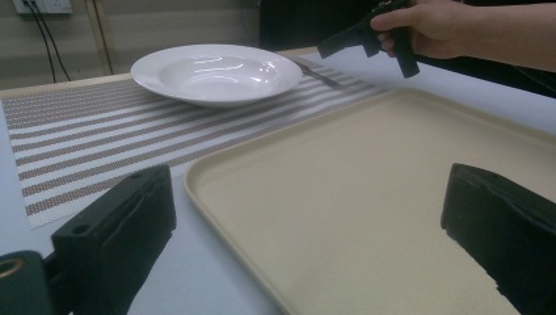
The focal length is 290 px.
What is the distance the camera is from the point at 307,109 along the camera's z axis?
0.366 metres

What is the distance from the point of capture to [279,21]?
4.851ft

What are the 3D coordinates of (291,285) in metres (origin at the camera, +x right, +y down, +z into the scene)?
(0.008, 0.074, 0.164)

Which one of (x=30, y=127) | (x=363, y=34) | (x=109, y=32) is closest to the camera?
(x=30, y=127)

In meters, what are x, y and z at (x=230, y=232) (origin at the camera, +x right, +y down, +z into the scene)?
(-0.032, 0.050, 0.191)

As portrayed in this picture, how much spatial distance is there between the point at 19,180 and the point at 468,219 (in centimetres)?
29.0

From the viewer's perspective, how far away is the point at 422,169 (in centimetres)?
27.2

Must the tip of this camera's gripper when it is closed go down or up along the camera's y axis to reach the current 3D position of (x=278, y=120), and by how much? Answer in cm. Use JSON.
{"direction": "up", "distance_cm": 5.2}

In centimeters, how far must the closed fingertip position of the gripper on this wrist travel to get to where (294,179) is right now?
13.1

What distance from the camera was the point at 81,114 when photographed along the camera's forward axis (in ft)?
1.009

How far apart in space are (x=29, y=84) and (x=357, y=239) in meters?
1.459

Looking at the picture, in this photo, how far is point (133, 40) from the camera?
1353mm

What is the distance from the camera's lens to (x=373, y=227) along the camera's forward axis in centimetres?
20.6

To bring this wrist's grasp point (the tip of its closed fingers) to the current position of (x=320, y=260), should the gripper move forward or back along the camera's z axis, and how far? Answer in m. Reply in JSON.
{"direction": "forward", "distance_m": 0.066}

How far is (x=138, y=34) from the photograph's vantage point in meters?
1.356

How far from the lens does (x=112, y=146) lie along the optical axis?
0.265 meters

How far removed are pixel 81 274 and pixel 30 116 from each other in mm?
332

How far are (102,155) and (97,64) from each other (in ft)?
4.297

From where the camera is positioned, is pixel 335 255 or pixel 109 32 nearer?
pixel 335 255

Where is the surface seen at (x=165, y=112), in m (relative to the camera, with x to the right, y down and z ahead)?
(-0.129, -0.052, 0.327)

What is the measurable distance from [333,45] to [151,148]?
0.309 meters

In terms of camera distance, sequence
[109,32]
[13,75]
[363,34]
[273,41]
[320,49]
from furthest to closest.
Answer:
[273,41]
[109,32]
[13,75]
[320,49]
[363,34]

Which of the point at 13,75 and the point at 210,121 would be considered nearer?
the point at 210,121

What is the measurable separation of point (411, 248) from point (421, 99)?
0.296 metres

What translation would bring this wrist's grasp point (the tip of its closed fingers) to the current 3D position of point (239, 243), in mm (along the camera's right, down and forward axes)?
(-35, 48, 71)

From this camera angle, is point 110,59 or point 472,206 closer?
point 472,206

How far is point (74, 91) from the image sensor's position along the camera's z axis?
35.3cm
